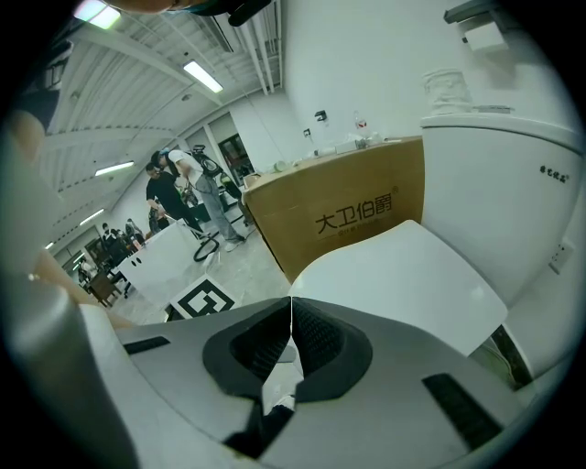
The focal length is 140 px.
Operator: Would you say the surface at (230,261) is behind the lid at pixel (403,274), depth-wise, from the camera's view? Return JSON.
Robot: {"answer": true}
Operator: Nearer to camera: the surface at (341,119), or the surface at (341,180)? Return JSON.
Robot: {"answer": "surface at (341,180)"}
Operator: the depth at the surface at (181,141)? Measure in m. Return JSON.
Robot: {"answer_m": 2.809}
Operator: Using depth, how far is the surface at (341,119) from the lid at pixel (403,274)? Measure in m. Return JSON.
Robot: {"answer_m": 1.404}
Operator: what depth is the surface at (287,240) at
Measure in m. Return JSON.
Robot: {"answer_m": 0.574}
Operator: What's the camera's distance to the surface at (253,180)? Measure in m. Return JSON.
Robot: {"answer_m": 2.626}
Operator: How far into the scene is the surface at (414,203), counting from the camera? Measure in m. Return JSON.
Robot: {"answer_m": 0.498}
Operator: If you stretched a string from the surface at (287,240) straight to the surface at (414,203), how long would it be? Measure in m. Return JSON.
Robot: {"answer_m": 0.594}
